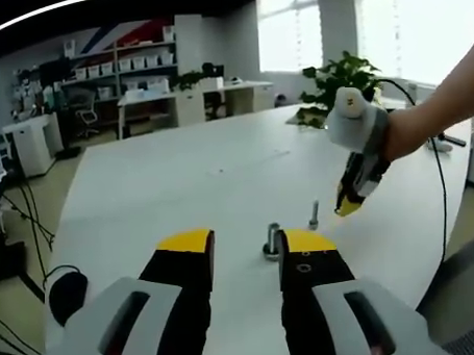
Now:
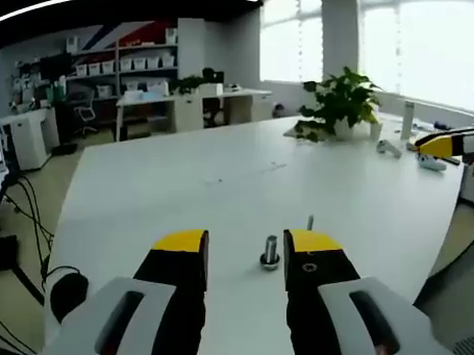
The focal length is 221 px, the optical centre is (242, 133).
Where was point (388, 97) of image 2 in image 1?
[389, 81]
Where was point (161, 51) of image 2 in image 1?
[160, 49]
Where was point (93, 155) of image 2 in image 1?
[94, 155]
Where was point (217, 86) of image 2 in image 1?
[217, 80]
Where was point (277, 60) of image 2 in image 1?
[276, 51]
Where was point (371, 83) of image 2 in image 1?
[371, 67]
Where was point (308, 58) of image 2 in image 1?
[308, 47]
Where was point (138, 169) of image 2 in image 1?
[139, 165]
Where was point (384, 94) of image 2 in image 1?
[386, 78]
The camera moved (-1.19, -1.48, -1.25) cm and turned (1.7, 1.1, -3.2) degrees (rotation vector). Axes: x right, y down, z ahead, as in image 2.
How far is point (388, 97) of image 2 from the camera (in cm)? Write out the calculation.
Match in image 1: (389, 81)
Lens distortion: too large to triangulate
Depth ≈ 227.9 cm
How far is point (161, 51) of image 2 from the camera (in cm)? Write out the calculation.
Match in image 1: (160, 49)
Lens distortion: too large to triangulate
Depth ≈ 512.3 cm
